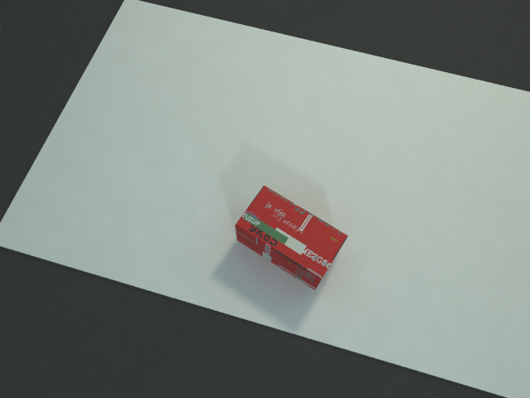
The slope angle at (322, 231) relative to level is 0 deg.
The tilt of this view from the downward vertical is 23 deg.
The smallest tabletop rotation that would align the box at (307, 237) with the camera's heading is 59 deg.
